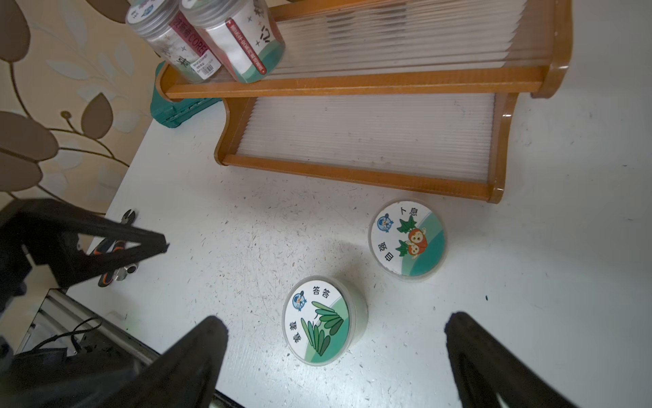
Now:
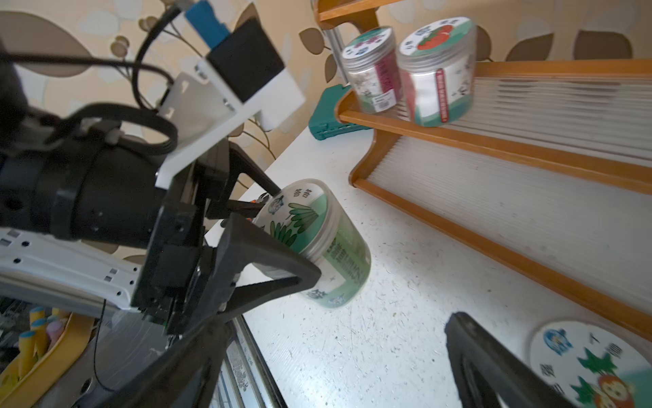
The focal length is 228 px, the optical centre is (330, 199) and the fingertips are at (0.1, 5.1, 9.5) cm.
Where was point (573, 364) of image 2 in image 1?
[395, 234]
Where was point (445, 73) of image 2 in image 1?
[236, 22]
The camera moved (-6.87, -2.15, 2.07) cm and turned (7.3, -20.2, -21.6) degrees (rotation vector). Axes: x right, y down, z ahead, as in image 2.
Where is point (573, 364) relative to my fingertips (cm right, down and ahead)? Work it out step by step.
Match in image 1: (395, 234)
Lens distortion: small
With the camera's turn undone = (395, 234) rotated by (-7.3, 20.2, 21.6) degrees = (470, 317)
Shift in x = 470 - 573 = -103 px
Pixels from centre = 470 - 330 = 140 px
Depth = (focal length × move right - pixels from centre × move ahead) / shift = (228 × (-6.87) - 140 × 2.07) / (-103) = (-1566.36 - 289.8) / (-103) = -1856.16 / (-103) = 18.0 cm
Right of the camera ≈ 19.1 cm
Down from the camera ≈ 12.2 cm
From the fingertips = (right, down, depth) - fingertips = (19.1, 12.2, 18.0) - (0.1, 5.1, 9.5) = (19.0, 7.1, 8.5) cm
Would the fingertips close on that exact spot? no
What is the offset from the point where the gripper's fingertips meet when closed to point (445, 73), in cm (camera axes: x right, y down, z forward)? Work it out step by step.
Match in image 1: (236, 22)
Lens distortion: small, but non-square pixels can throw off triangulation
Estimated depth ≈ 24.5 cm
Right of the camera ≈ 12.3 cm
Down from the camera ≈ -12.6 cm
From the fingertips = (right, down, depth) - fingertips = (12.3, -12.6, 24.5) - (0.1, 5.1, 9.5) = (12.2, -17.7, 15.0) cm
Would the fingertips close on that exact spot? no
